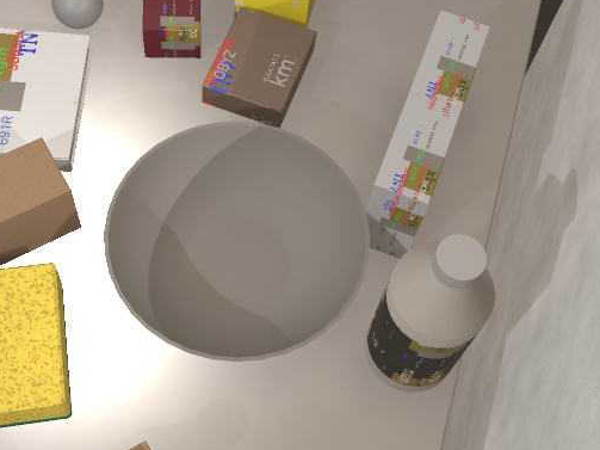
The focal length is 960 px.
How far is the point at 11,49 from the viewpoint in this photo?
0.781 metres

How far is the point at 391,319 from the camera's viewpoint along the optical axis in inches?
24.45

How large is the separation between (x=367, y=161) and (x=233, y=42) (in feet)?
0.487

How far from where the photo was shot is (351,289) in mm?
680

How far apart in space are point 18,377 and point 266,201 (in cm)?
23.0

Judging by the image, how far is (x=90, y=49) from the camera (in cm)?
81.0

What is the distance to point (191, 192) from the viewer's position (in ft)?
2.434

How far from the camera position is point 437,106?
0.698 metres

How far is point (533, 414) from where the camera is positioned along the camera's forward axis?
2.032 ft

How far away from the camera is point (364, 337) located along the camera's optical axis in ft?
2.355

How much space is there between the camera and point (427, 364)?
2.112 ft

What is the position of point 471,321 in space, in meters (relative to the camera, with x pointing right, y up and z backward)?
(0.106, -0.060, -0.597)

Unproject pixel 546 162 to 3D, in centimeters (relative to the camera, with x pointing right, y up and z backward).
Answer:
(21.2, 5.3, -83.4)

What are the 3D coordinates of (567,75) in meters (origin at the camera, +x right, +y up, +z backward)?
(0.237, 0.132, -0.861)
